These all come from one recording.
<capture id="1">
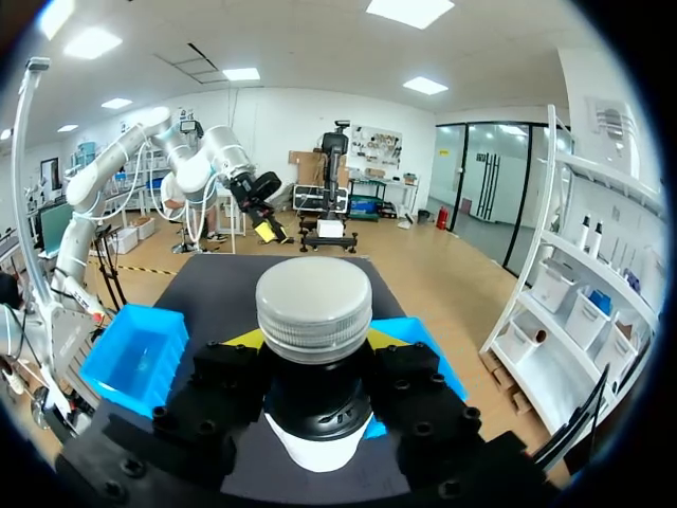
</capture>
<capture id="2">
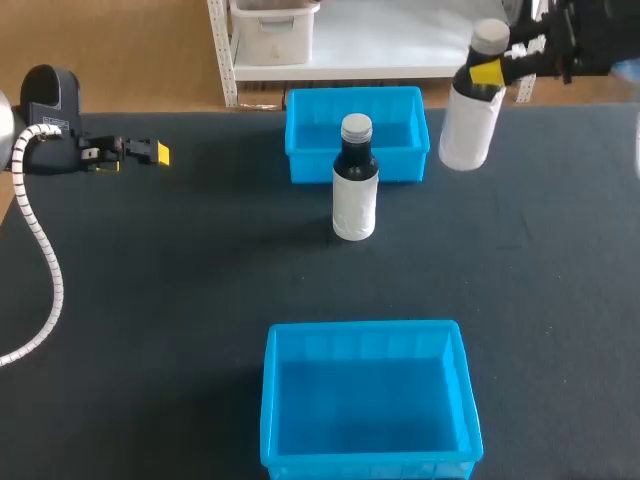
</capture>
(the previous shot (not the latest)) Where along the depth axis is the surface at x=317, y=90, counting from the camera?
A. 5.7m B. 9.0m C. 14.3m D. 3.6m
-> D
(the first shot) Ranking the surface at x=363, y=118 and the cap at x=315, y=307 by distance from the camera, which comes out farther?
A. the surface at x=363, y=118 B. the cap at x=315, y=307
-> A
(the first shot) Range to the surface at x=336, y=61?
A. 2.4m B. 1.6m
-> A
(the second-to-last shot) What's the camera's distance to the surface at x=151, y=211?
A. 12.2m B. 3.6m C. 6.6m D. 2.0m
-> B
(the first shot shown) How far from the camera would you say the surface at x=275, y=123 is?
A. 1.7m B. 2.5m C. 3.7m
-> C
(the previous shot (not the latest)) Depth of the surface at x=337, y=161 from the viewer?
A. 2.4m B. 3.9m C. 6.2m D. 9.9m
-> A
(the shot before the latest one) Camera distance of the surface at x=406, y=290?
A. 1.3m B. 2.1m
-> B
